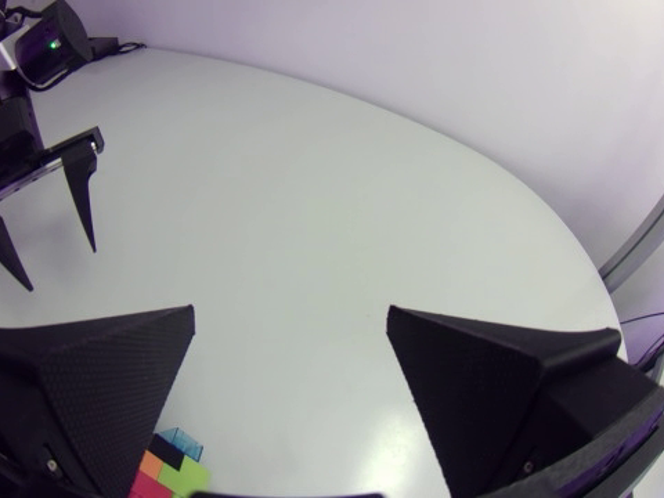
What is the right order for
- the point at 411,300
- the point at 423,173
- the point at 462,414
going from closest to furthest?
the point at 462,414
the point at 411,300
the point at 423,173

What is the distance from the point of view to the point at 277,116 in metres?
0.593

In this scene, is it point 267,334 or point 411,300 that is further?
point 411,300

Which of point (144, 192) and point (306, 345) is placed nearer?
point (306, 345)

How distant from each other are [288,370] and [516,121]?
2.380ft

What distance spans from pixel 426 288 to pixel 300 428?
23.6cm

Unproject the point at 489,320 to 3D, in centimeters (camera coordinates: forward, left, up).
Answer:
(39.1, -21.9, -9.9)

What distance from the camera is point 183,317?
0.319ft

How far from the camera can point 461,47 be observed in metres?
0.557

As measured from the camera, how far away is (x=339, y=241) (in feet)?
1.375

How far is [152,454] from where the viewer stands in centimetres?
16.9

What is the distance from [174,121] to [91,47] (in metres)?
0.672

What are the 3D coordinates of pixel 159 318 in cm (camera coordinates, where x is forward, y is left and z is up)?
(7.9, 4.9, -2.1)

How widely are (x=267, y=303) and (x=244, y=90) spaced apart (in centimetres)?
54.7

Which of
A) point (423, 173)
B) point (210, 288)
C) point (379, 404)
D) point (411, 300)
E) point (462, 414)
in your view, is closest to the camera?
point (462, 414)

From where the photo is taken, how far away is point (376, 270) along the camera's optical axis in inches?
15.87

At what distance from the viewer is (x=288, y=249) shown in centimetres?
39.2

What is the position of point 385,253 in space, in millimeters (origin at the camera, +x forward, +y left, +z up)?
(425, -72, -7)

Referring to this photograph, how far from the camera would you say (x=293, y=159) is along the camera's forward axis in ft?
1.677

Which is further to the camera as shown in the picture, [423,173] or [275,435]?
[423,173]

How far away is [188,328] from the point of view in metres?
0.102

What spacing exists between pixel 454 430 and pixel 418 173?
1.800 feet

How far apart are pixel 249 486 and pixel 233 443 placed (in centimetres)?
4.6
